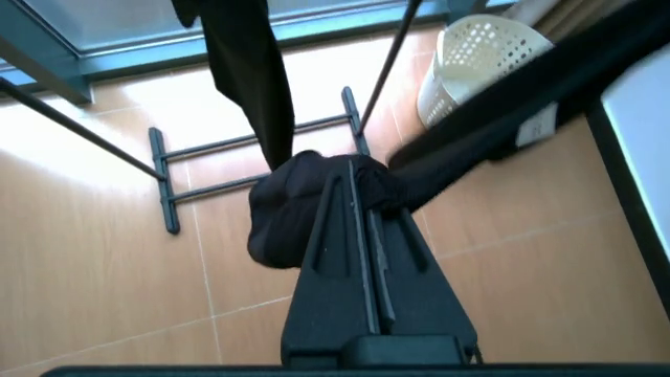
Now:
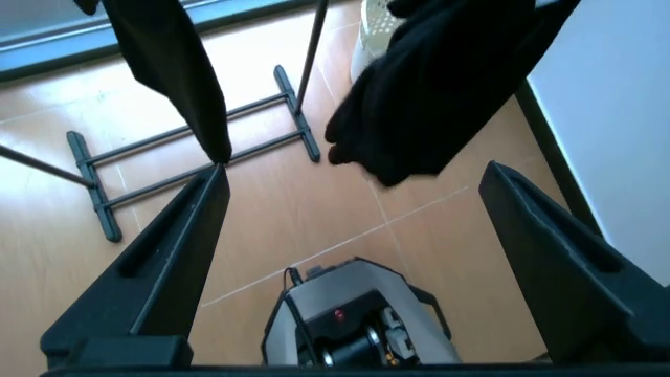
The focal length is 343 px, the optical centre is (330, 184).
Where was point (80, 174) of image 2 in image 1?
[153, 167]
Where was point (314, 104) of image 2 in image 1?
[377, 127]
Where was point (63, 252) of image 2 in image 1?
[128, 236]
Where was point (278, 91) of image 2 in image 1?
[343, 112]
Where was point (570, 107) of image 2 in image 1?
[663, 162]
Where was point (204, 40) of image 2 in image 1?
[284, 56]
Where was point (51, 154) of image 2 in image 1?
[133, 146]
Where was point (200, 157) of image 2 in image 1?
[260, 165]
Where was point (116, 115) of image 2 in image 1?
[193, 118]
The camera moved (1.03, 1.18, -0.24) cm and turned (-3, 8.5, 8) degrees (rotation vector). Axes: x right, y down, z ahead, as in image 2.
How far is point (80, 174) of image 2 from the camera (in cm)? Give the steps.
Same point in image 1: (153, 167)
Lens distortion: small
Without the rotation = (153, 167) rotated by (3, -8.5, -8) degrees = (80, 178)
Shift in y = 178 − 174 = 4 px, too small to triangulate
Estimated depth ≈ 115.4 cm
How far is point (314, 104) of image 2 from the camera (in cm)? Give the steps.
Same point in image 1: (377, 127)
Lens distortion: small
Without the rotation = (377, 127) rotated by (3, -8.5, -8) degrees = (317, 106)
Shift in x = 317 − 314 = 3 px, too small to triangulate
Estimated depth ≈ 136.1 cm
